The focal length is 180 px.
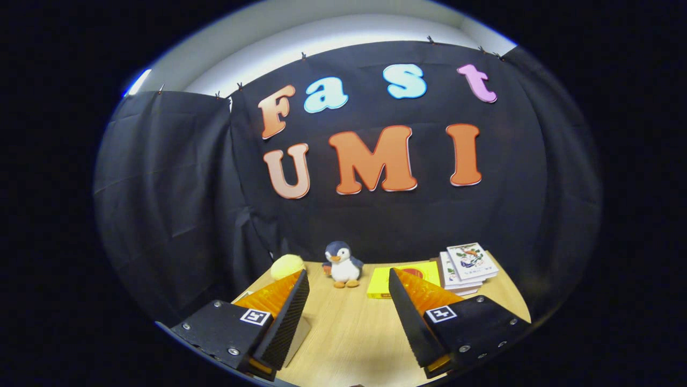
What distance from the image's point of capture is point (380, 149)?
712 mm

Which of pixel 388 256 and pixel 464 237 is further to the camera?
pixel 388 256

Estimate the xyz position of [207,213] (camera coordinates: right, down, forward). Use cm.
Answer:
(-84.9, 8.7, 81.8)

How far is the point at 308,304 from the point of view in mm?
552

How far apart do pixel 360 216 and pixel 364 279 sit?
326mm

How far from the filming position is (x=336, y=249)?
646 millimetres

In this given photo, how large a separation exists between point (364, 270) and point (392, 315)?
31.1 cm

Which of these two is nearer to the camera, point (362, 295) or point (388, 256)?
point (362, 295)

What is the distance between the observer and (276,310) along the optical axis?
0.082 metres

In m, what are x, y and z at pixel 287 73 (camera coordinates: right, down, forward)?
(-0.375, -0.900, 0.769)

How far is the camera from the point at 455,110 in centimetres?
56.0

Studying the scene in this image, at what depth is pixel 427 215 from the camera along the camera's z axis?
71.3 cm

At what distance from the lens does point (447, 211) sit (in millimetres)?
680

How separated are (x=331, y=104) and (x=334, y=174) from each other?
40.0cm

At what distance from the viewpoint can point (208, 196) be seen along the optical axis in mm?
831

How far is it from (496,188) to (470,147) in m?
0.247

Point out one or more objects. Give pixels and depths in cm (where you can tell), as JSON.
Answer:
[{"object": "pale block", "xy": [299, 336]}, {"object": "yellow ball", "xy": [286, 265], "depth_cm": 67.8}, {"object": "flat yellow book", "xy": [382, 285], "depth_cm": 56.9}, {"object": "toy penguin", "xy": [342, 264], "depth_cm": 65.3}]

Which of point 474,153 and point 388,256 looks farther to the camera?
point 388,256
